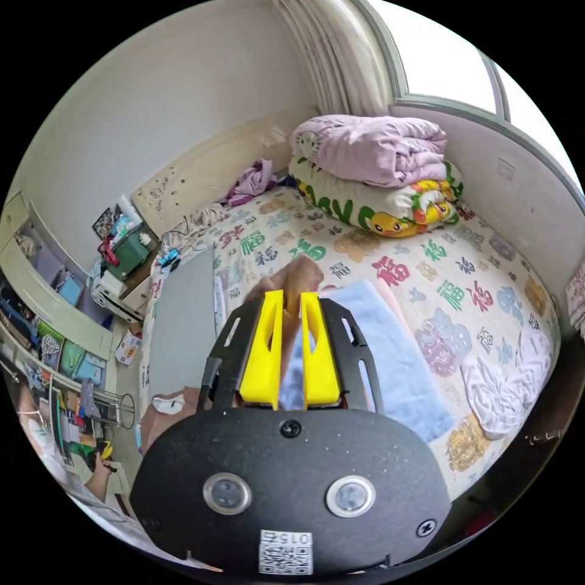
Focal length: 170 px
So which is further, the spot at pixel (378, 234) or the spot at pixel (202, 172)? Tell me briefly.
Looks like the spot at pixel (202, 172).
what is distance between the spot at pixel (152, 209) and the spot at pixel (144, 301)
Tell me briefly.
Looks like 1.05 m.
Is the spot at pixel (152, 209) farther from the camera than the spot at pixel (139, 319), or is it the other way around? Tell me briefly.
Probably the spot at pixel (139, 319).
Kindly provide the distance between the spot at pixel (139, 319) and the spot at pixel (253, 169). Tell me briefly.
Straight line: 2.23 m.
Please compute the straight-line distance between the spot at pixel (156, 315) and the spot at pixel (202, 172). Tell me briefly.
I get 1.51 m.
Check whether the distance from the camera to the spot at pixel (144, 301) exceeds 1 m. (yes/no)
yes
